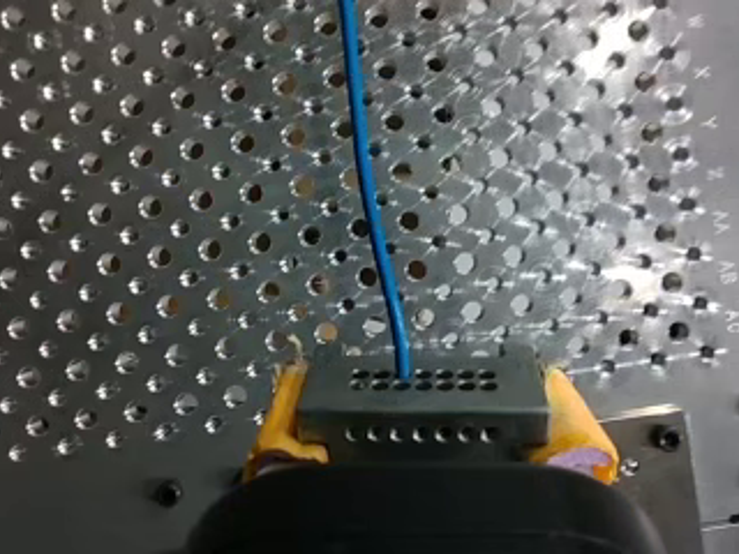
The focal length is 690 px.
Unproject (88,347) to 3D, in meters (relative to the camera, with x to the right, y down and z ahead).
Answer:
(-0.111, 0.028, 0.284)

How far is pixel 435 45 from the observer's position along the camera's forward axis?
10.78 inches

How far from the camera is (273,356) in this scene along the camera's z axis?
281 mm

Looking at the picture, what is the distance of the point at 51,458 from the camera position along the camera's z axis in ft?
0.940

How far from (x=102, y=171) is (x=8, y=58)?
0.057 meters

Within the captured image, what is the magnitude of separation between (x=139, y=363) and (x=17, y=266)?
6.1 cm

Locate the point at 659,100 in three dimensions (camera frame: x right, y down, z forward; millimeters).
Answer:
(114, -69, 270)

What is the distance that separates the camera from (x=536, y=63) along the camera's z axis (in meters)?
0.272

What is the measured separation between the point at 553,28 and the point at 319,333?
0.495ft

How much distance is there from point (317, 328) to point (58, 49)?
0.148 m

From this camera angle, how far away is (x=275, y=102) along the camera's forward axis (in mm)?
277

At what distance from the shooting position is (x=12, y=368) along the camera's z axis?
11.27 inches

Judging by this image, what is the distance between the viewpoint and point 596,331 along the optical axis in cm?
27.3

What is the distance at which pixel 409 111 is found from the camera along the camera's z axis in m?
0.275

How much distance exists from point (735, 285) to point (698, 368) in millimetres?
36

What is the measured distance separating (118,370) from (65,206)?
6.8 centimetres

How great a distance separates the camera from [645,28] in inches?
10.62

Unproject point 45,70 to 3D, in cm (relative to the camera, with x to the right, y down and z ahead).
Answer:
(-12.6, -8.0, 28.2)
